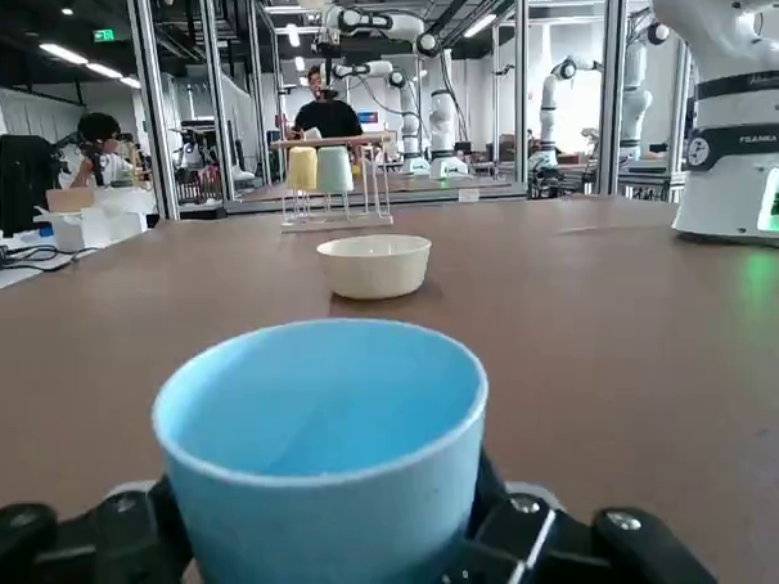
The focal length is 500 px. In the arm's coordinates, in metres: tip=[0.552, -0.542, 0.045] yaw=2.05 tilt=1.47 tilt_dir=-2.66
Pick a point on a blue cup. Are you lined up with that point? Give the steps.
Blue cup: pixel (325, 449)
Where the gripper would land if it went straight down: (343, 444)
Offset right in the image ≈ -0.005 m
Offset up in the image ≈ -0.001 m
Image right, in the arm's axes = (cos(yaw), sin(yaw)) = (cos(2.05), sin(2.05)) = (-0.461, 0.887)
Image up, in the arm's axes = (-sin(yaw), cos(yaw)) = (-0.887, -0.461)
Move = offset right × image right + offset up × image up = -0.005 × (-0.461, 0.887) + (-0.001) × (-0.887, -0.461) = (0.003, -0.004) m
Goal = tip + move = (0.552, -0.542) + (0.003, -0.004) = (0.555, -0.546) m
Distance to move = √(0.003² + (-0.004)²) = 0.005 m
Lined up (within 0.02 m)? 0.005 < 0.02, so yes
